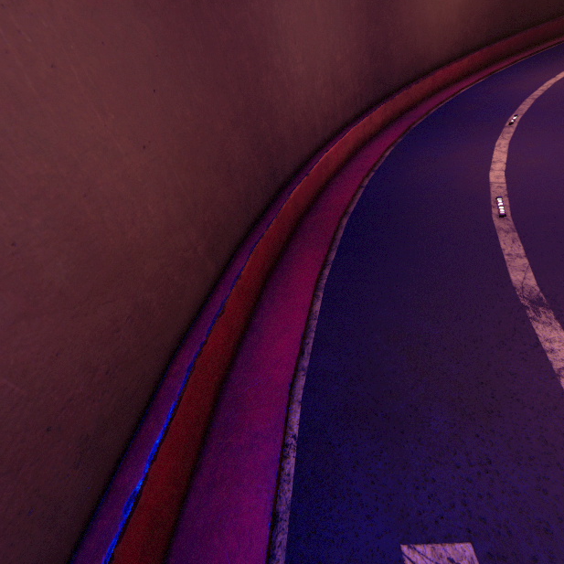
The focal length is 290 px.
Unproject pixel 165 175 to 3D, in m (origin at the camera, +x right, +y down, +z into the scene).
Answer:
(-2.44, -2.23, 6.09)

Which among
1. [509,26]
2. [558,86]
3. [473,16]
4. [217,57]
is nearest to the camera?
[217,57]

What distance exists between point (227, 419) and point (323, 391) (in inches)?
82.5

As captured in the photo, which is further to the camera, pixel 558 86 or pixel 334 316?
pixel 558 86

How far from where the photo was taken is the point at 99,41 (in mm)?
4730

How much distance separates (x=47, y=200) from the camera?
3939 mm

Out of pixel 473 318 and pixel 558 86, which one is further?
pixel 558 86

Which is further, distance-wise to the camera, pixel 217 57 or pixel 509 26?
pixel 509 26

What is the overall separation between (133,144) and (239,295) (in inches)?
162

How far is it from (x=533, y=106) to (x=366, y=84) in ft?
28.0

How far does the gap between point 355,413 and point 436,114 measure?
19549mm

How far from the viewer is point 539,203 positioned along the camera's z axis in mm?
9081

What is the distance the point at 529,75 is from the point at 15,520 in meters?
29.7

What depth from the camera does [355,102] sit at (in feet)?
53.6

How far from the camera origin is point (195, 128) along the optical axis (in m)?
7.03

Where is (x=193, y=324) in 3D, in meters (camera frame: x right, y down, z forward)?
(-2.06, 0.97, 6.76)

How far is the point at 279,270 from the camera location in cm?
970

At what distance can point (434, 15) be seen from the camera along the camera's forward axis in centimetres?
1944

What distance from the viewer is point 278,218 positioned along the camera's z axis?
10083 millimetres

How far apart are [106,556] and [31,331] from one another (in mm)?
3028

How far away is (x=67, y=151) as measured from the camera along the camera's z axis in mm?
4201

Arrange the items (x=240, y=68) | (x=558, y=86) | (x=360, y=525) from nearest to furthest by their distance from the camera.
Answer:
1. (x=360, y=525)
2. (x=240, y=68)
3. (x=558, y=86)

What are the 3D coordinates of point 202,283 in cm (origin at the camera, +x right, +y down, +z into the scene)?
(-196, 4, 717)
